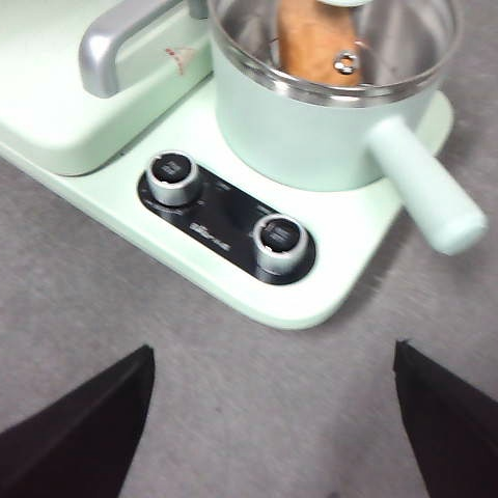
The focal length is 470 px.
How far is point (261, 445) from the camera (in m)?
0.294
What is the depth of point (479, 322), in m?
0.348
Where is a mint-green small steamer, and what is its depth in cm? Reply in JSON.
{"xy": [310, 135], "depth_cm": 28.6}
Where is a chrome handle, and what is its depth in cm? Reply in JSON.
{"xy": [131, 16], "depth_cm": 30.8}
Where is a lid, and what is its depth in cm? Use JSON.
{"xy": [324, 52], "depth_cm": 29.5}
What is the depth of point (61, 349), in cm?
31.7
